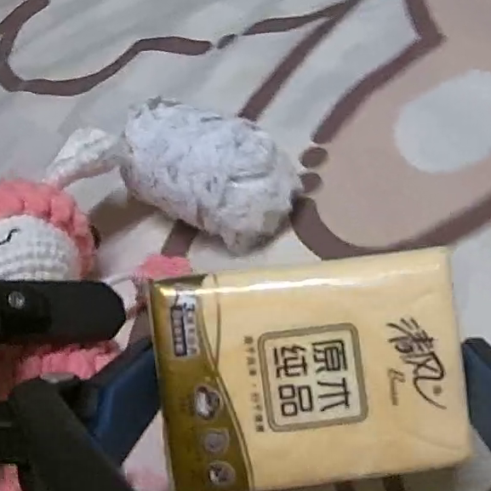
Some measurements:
Is the gold tissue packet too wide for a parallel gripper with a 10 centimetres stroke? Answer yes or no. no
Keeping the camera still, which direction would the gold tissue packet have to move to be centred left-to-right in the image? Answer left or right. left
